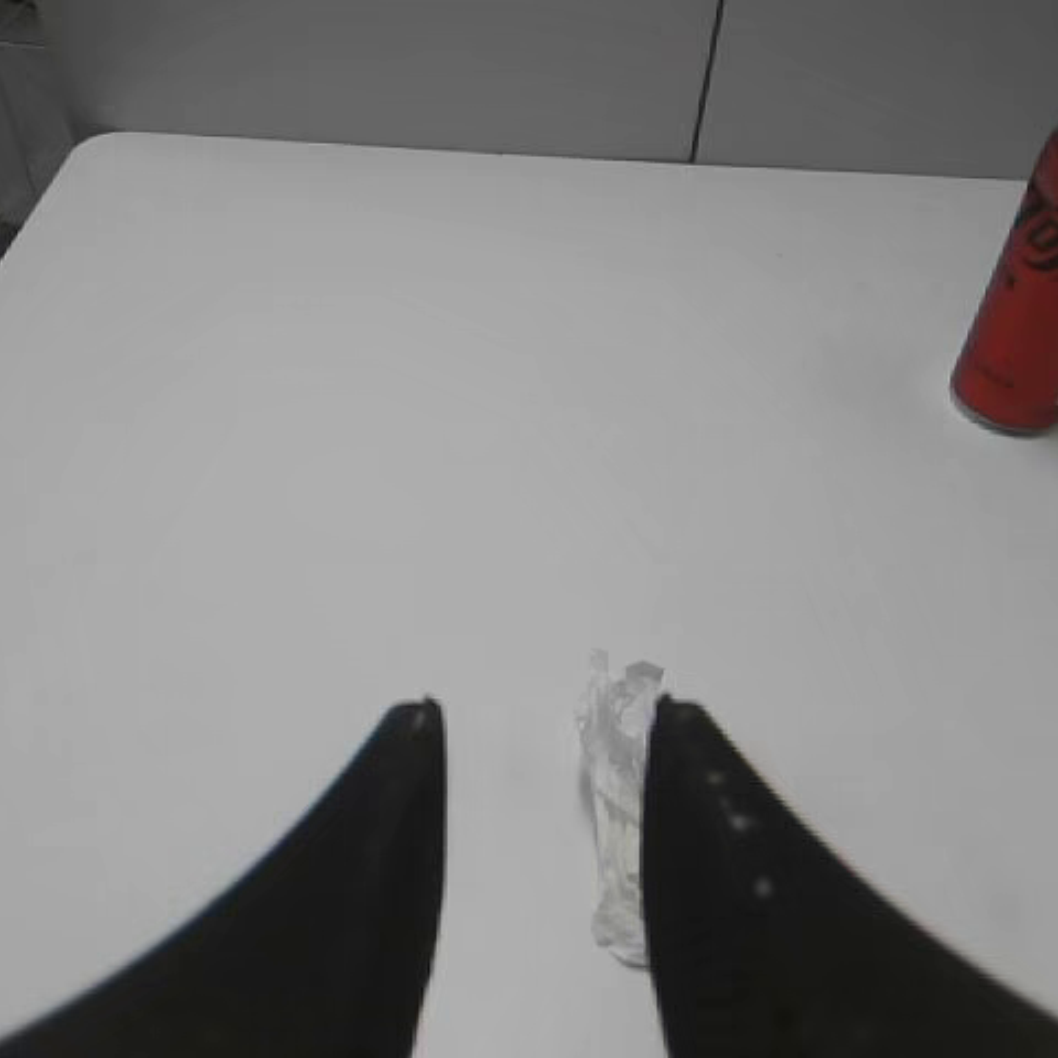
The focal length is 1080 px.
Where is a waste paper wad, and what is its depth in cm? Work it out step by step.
Location: (620, 818)
Edges: (605, 949), (623, 669)
Span in pixels = √((623 - 605)² + (949 - 669)²) = 281 px
Physical span ≈ 10.5 cm
Depth = focal length · physical span / span in pixels = 1080 · 10.5 / 281 = 40.4 cm
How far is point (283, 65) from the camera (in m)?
0.65
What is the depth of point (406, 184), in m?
0.66
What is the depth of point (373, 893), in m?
0.08
